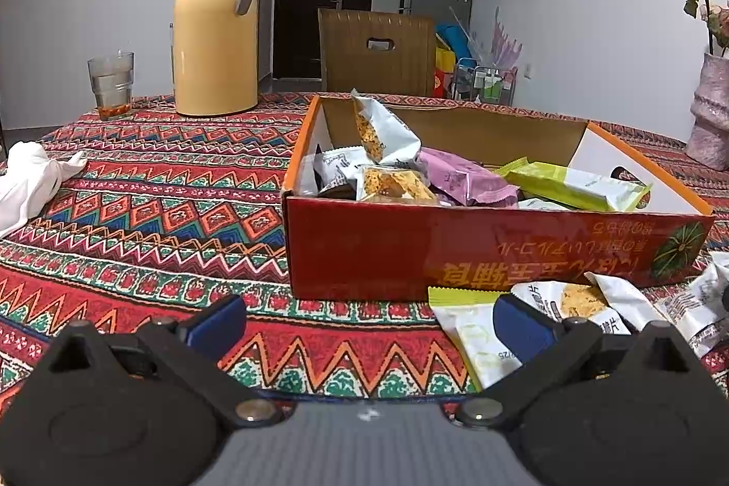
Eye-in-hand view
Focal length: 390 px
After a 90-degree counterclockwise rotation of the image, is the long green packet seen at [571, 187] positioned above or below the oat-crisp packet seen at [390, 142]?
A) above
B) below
A)
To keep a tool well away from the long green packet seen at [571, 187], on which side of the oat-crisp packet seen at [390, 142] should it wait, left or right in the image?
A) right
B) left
B)
